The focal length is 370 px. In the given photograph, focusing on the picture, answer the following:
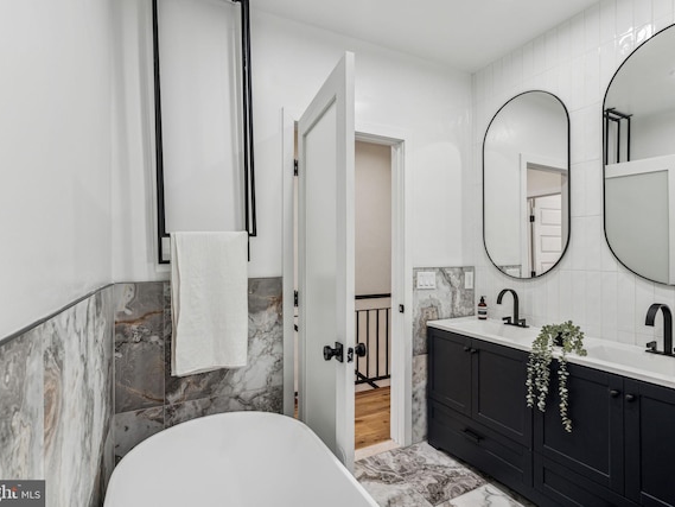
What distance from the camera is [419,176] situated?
103 inches

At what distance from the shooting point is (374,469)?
2.30 m

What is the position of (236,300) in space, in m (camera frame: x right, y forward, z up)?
(-0.49, 1.79, -0.23)

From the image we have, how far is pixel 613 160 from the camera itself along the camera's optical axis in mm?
1963

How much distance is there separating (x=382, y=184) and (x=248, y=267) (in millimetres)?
2239

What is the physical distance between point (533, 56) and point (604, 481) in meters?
2.45

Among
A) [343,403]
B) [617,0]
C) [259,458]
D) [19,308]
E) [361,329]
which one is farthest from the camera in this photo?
[361,329]

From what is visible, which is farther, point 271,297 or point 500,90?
point 500,90

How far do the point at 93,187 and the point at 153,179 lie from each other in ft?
1.94

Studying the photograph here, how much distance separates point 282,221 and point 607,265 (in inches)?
71.8

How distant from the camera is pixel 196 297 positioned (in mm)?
1737

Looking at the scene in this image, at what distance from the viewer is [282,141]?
83.2 inches

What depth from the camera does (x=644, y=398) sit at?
147 cm

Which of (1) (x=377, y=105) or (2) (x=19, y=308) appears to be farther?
(1) (x=377, y=105)

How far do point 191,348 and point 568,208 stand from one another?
88.3 inches

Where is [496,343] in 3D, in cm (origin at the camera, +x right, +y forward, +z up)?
(92, 210, -52)

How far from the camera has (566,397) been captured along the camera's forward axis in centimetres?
172

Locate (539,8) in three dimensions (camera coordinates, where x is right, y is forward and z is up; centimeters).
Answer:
(116, 209, 141)

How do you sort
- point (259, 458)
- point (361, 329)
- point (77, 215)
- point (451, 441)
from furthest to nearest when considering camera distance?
point (361, 329), point (451, 441), point (259, 458), point (77, 215)

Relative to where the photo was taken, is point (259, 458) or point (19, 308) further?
point (259, 458)

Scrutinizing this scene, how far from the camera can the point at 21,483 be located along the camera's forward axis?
0.56 m

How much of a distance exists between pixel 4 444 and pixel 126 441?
1.53m

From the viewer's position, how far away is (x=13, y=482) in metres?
0.53
